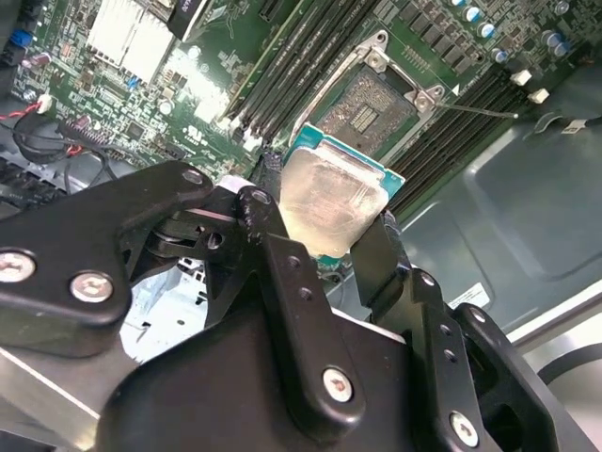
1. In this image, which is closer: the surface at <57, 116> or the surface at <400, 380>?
The surface at <400, 380>.
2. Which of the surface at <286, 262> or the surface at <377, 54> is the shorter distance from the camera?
The surface at <286, 262>.
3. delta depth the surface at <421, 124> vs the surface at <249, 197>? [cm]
~16.4 centimeters.
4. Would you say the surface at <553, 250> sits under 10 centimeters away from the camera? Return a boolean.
False
